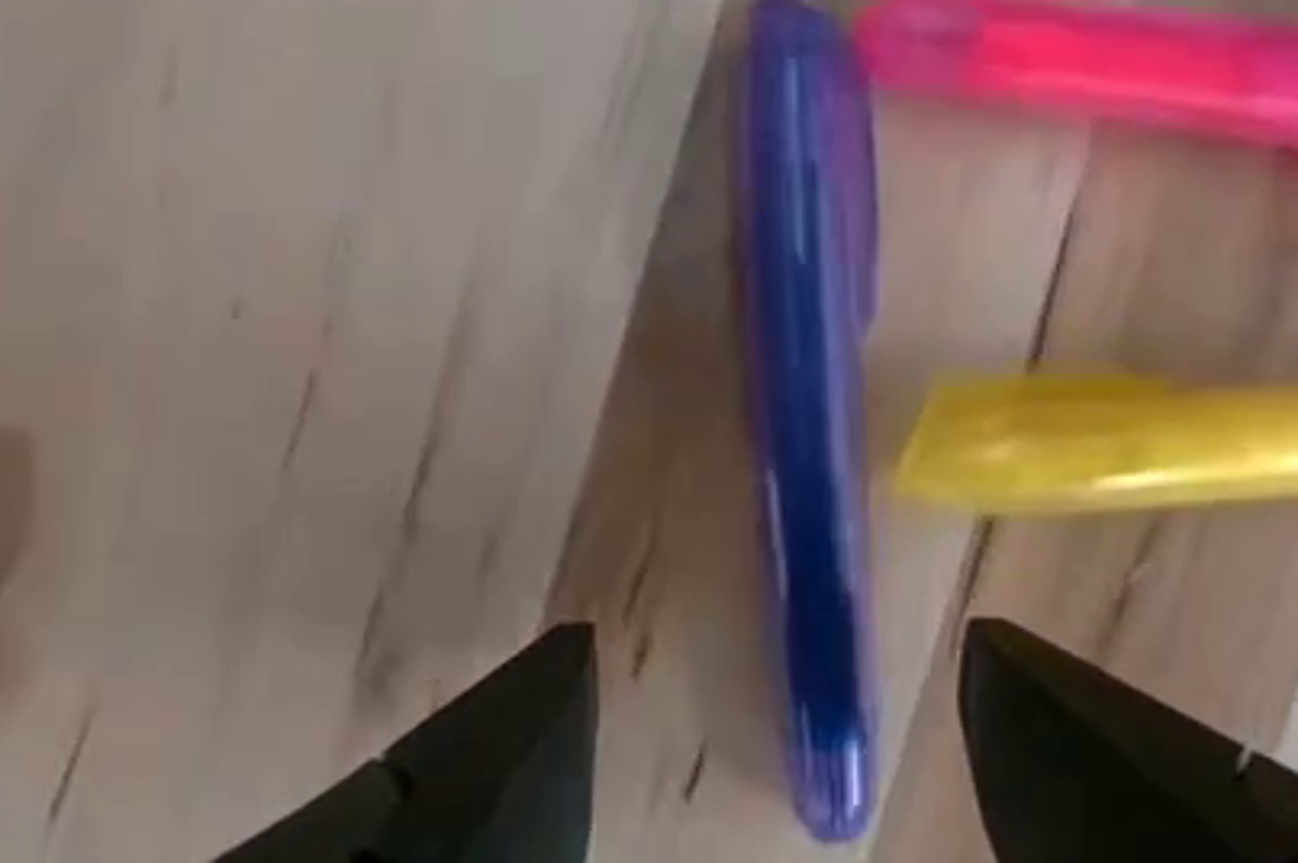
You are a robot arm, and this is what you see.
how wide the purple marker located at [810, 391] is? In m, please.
0.011 m

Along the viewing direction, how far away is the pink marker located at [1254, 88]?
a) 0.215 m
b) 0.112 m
b

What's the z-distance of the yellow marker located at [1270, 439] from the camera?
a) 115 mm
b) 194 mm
a

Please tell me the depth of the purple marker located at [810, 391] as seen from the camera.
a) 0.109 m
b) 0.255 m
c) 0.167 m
a

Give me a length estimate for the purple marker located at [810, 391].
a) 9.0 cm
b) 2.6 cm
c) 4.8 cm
a

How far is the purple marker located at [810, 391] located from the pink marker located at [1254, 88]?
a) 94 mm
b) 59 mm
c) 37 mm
b

